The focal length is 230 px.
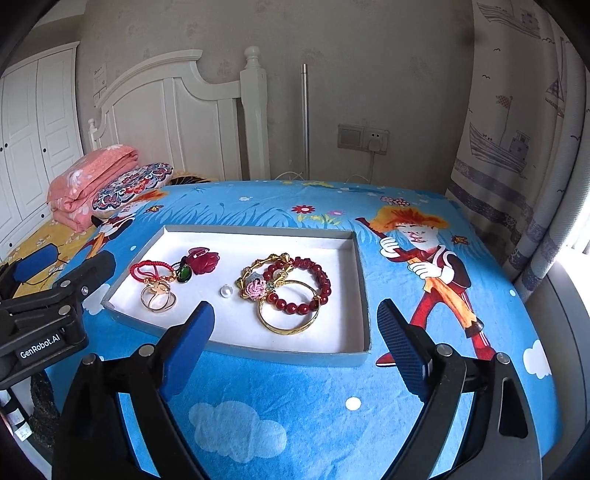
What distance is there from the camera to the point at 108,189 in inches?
24.52

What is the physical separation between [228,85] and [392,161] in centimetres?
66.1

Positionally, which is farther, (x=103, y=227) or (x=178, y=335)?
(x=103, y=227)

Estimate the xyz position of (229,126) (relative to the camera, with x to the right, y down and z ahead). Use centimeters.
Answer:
(-25.7, -45.6, 77.0)

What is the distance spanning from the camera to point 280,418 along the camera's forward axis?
141 mm

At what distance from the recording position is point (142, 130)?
2.941ft

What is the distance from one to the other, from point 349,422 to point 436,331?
0.131 metres

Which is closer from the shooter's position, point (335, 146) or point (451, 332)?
point (451, 332)

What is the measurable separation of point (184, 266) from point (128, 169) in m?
1.108

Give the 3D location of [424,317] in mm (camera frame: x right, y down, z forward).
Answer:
(141, 80, 213)

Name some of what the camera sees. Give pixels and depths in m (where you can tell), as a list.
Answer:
- pearl (226, 292): 0.245 m
- curtain (516, 148)
- red bead bracelet (313, 284)
- rose-gold ring (157, 299)
- gold bangle (288, 318)
- red cord bracelet (151, 268)

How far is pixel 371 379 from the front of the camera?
0.545 ft

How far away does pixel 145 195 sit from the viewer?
49.2cm

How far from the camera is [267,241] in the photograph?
305mm

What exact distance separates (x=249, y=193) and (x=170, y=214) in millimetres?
173

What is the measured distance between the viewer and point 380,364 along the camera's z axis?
0.177 meters

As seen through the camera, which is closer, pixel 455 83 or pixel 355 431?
pixel 355 431

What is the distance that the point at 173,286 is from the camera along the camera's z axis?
0.255m
